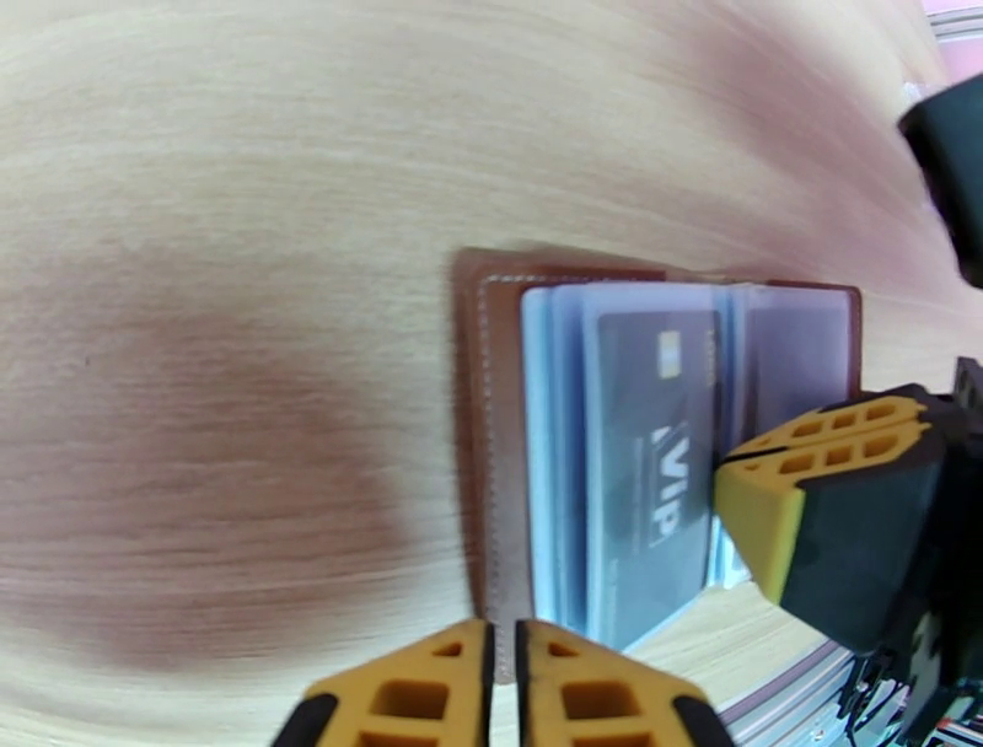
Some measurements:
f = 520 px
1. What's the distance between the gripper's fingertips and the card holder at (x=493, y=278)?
7.5 centimetres away.
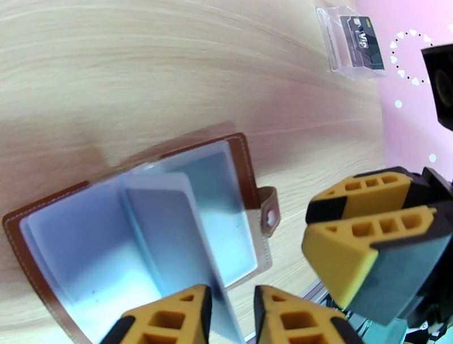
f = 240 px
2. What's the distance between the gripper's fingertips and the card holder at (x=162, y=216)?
4.4 centimetres away.
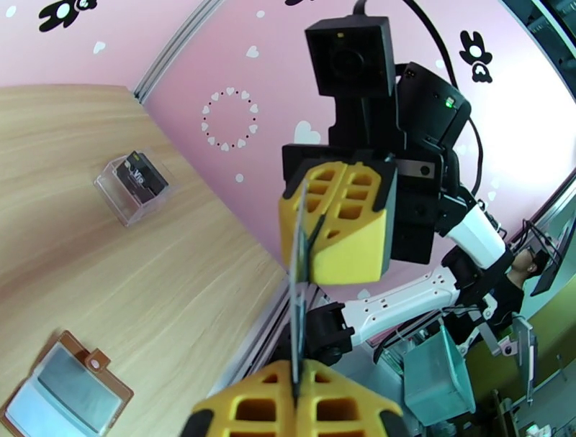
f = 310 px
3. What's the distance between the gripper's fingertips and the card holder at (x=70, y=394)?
28.2 centimetres away.
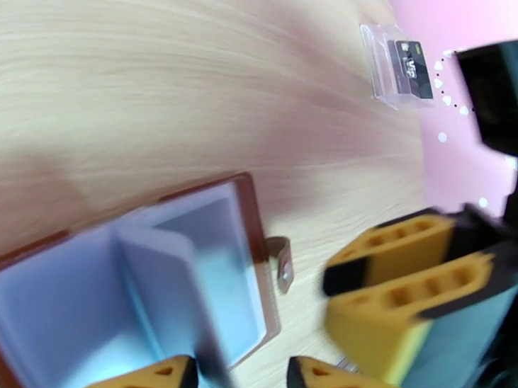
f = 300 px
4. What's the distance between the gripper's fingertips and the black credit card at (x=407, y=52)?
41.5 centimetres away.
